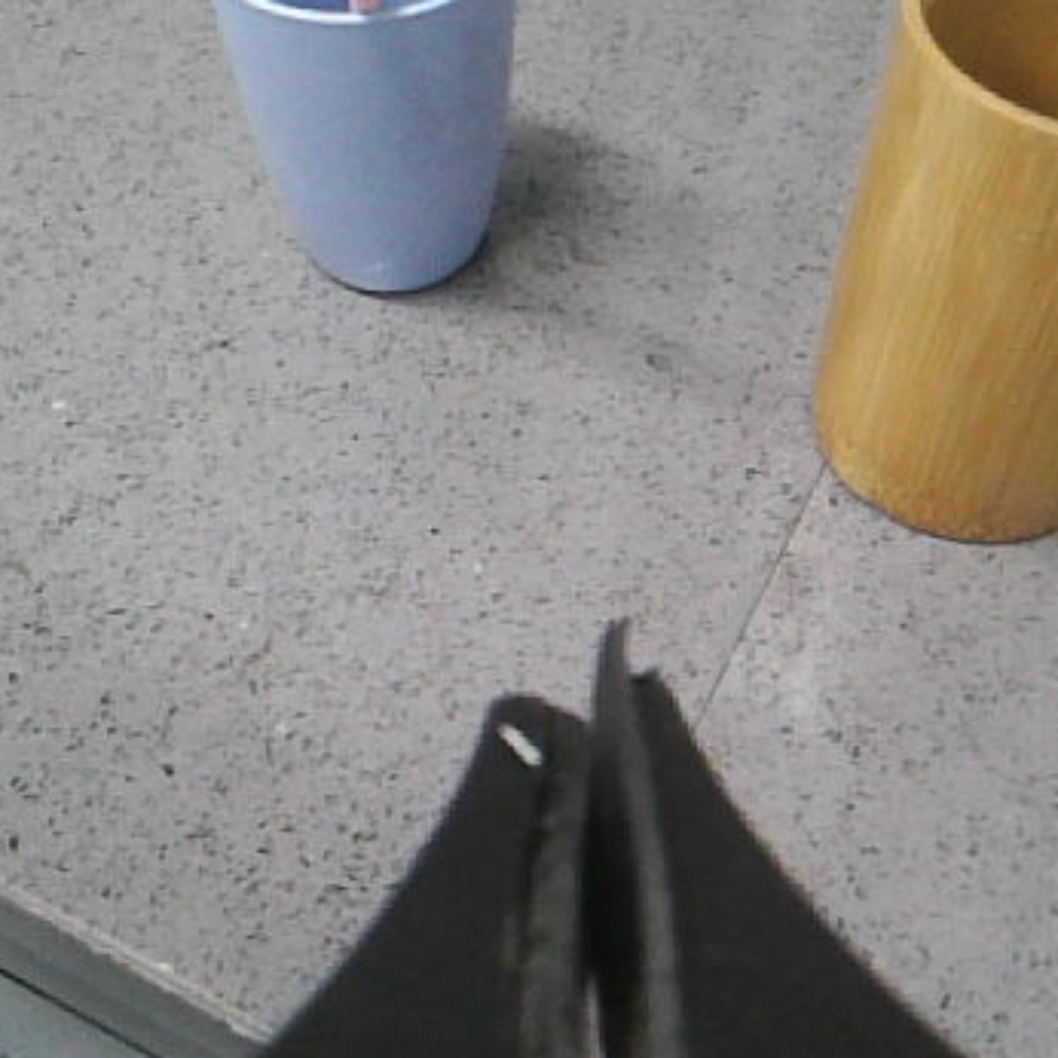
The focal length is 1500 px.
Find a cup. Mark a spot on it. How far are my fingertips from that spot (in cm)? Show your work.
Where the fingertips would meet: pixel (595, 805), depth ~ 11.7 cm
Cup: pixel (377, 108), depth ~ 36.6 cm
Forward = object depth - fingertip depth = 36.6 - 11.7 = 24.9 cm
Right of the fingertips ~ -4.6 cm
Down from the fingertips ~ -10.1 cm
Total distance = sqrt(forward**2 + right**2 + down**2) = sqrt(24.9**2 + (-4.6)**2 + (-10.1)**2) = 27.3 cm
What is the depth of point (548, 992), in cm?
7.7
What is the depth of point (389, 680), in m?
0.35
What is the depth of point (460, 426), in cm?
40.3
